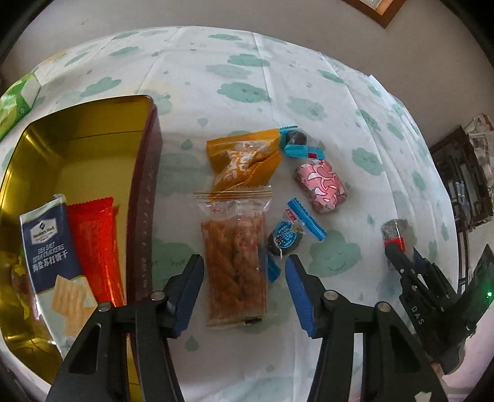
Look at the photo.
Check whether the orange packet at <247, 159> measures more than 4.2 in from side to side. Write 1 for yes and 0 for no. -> 0
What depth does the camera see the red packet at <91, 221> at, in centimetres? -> Its depth is about 11.2 cm.
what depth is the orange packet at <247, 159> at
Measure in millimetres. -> Its depth is about 138 mm.
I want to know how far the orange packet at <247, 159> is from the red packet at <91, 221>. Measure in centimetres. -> They're about 13.2 cm apart.
